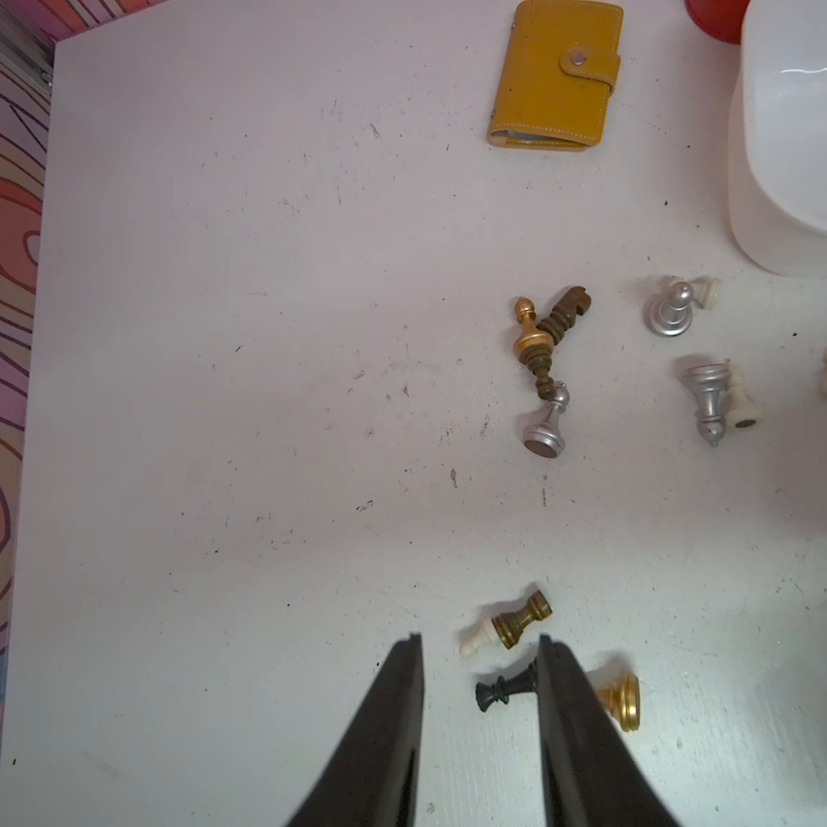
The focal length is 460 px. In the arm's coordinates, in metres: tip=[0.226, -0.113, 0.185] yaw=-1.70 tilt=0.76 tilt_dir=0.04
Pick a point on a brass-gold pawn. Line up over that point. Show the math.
Brass-gold pawn: pixel (617, 696)
Where the gripper would land: (524, 590)
Error right in the picture ≈ 0.046 m
Error up in the picture ≈ -0.044 m
Picture right, in the arm's axes = (cos(yaw), sin(yaw)) = (cos(-1.70), sin(-1.70)) = (-0.129, -0.992)
Picture up, in the arm's axes = (-sin(yaw), cos(yaw)) = (0.992, -0.129)
Move = error right * picture right + error up * picture up = 0.046 * (-0.129, -0.992) + (-0.044) * (0.992, -0.129) = (-0.050, -0.040) m
New position = tip + move = (0.226, -0.113) + (-0.050, -0.040) = (0.176, -0.153) m
Distance to move = sqrt((-0.050)^2 + (-0.040)^2) = 0.064 m
Lined up to begin with (within 0.02 m)? 0.064 >= 0.02, so no
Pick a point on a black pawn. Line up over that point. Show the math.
Black pawn: pixel (521, 684)
Where the gripper would land: (524, 590)
Error right in the picture ≈ -0.003 m
Error up in the picture ≈ -0.043 m
Picture right, in the arm's axes = (cos(yaw), sin(yaw)) = (cos(-1.70), sin(-1.70)) = (-0.129, -0.992)
Picture up, in the arm's axes = (-sin(yaw), cos(yaw)) = (0.992, -0.129)
Move = error right * picture right + error up * picture up = -0.003 * (-0.129, -0.992) + (-0.043) * (0.992, -0.129) = (-0.042, 0.009) m
New position = tip + move = (0.226, -0.113) + (-0.042, 0.009) = (0.184, -0.104) m
Distance to move = sqrt((-0.042)^2 + 0.009^2) = 0.043 m
Lined up to begin with (within 0.02 m)? 0.043 >= 0.02, so no
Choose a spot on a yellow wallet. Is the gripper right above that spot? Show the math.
Yellow wallet: pixel (562, 61)
Where the gripper would land: (524, 590)
Error right in the picture ≈ 0.040 m
Error up in the picture ≈ 0.324 m
Picture right, in the arm's axes = (cos(yaw), sin(yaw)) = (cos(-1.70), sin(-1.70)) = (-0.129, -0.992)
Picture up, in the arm's axes = (-sin(yaw), cos(yaw)) = (0.992, -0.129)
Move = error right * picture right + error up * picture up = 0.040 * (-0.129, -0.992) + 0.324 * (0.992, -0.129) = (0.316, -0.081) m
New position = tip + move = (0.226, -0.113) + (0.316, -0.081) = (0.542, -0.194) m
Distance to move = sqrt(0.316^2 + (-0.081)^2) = 0.326 m
Lined up (within 0.02 m)? 0.326 >= 0.02, so no
